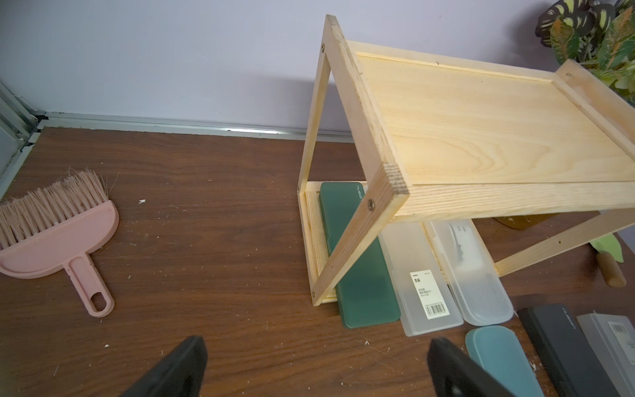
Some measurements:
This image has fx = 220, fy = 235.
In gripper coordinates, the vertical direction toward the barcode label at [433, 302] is down.
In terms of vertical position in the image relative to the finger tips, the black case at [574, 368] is further down.
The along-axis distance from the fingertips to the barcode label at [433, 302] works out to 0.141 meters.
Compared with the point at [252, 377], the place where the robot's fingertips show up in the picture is higher.
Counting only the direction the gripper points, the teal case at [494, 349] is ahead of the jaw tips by 0.128 meters.
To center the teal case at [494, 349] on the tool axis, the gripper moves 0.242 meters to the right and 0.206 meters down.
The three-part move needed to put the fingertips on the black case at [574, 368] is 0.353 meters to the right, 0.229 meters down and 0.117 meters forward.
